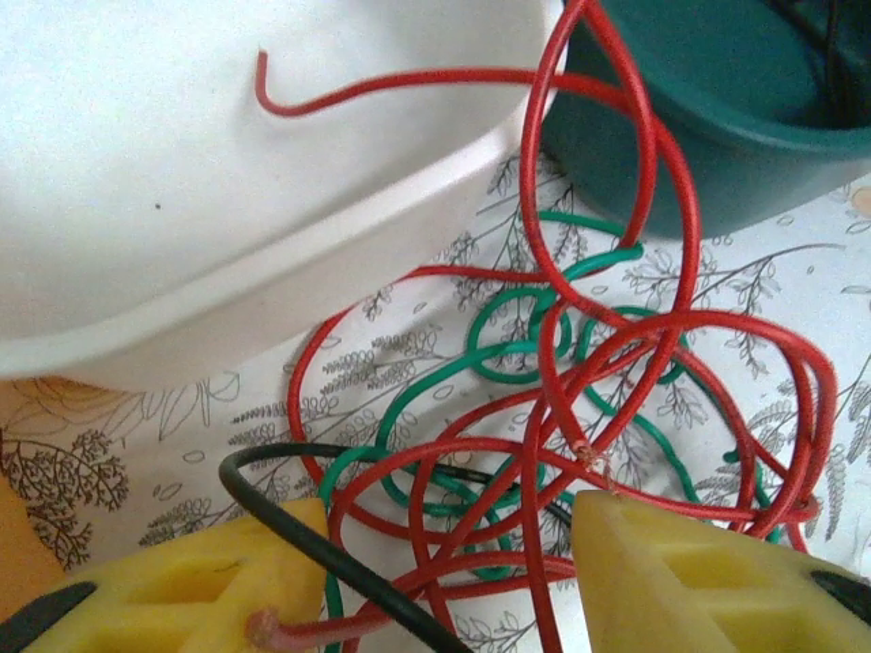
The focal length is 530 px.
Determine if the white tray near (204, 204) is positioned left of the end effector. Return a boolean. True
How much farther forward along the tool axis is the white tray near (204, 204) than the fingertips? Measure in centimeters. 9.7 centimeters.
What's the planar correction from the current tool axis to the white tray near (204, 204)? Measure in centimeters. Left by 7.7 centimeters and up by 3.4 centimeters.
